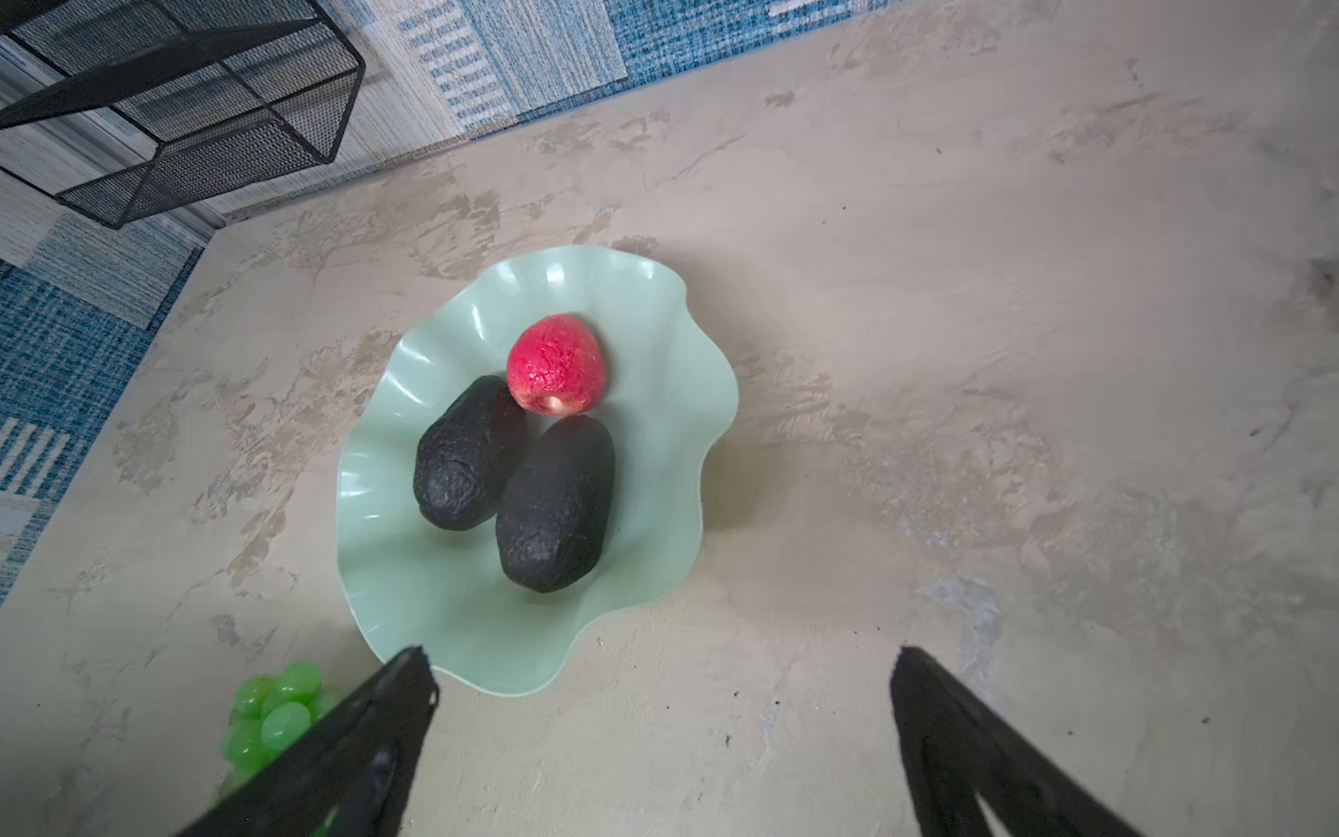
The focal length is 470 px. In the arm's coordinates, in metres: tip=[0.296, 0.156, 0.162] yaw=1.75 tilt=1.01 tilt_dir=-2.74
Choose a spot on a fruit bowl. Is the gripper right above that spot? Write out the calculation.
Fruit bowl: at (429, 591)
Spot straight below the gripper: (763, 685)
Error right in the image ≈ -0.163 m
Error up in the image ≈ 0.042 m
Image right, in the arm's axes = (cos(yaw), sin(yaw)) = (cos(1.75), sin(1.75)) = (-0.178, 0.984)
Image up, in the arm's axes = (-sin(yaw), cos(yaw)) = (-0.984, -0.178)
Move = error right × image right + error up × image up = -0.163 × (-0.178, 0.984) + 0.042 × (-0.984, -0.178) = (-0.012, -0.168) m
Goal = tip + move = (0.296, 0.156) + (-0.012, -0.168) = (0.284, -0.012) m
Length of the move = √((-0.012)² + (-0.168)²) = 0.168 m
Lined up (within 0.02 m)? 0.168 ≥ 0.02, so no
